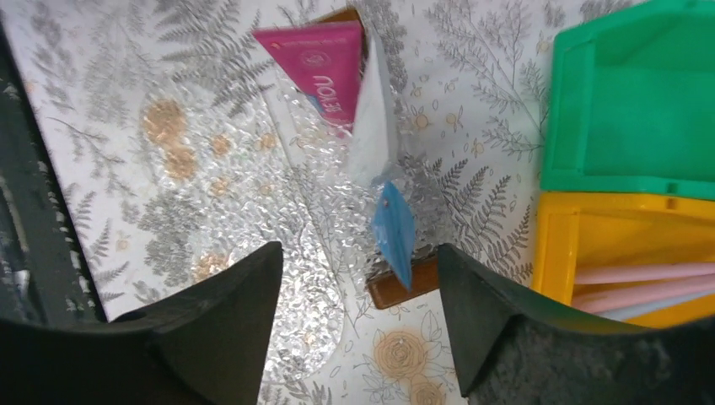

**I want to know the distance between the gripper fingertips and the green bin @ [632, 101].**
Around 0.281 m

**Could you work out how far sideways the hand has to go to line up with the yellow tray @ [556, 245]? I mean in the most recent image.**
0.139 m to the right

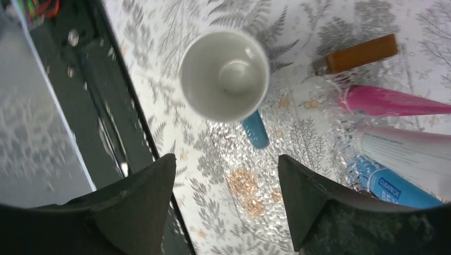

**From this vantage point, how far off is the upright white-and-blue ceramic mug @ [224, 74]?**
Around 0.305 m

